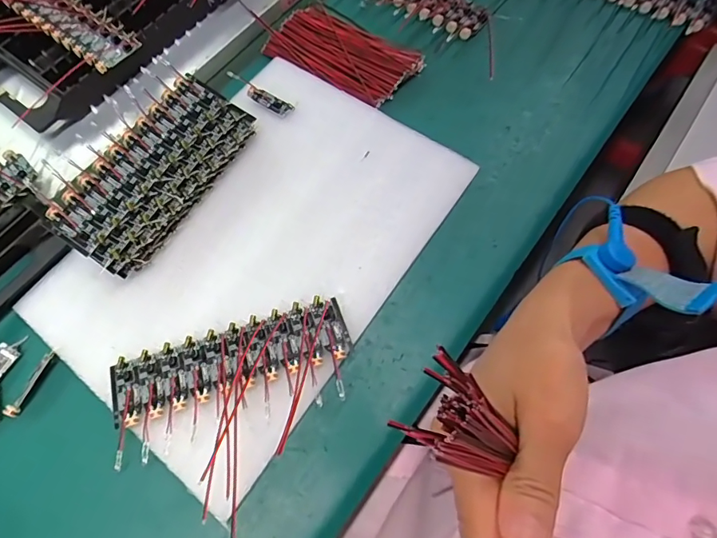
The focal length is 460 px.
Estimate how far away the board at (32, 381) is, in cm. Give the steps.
Opposite edges: (55, 353), (6, 416)
Actual span ≈ 5.7 cm
Apparent span = √((55 - 6)² + (416 - 353)²) = 80 px
Distance from the camera = focal length × actual span / apparent span = 460 × 5.7 / 80 = 32.8 cm
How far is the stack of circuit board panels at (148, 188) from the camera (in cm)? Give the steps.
Opposite edges: (215, 92), (79, 252)
Actual span ≈ 16.7 cm
Apparent span = √((215 - 79)² + (252 - 92)²) = 210 px
Distance from the camera = focal length × actual span / apparent span = 460 × 16.7 / 210 = 36.6 cm
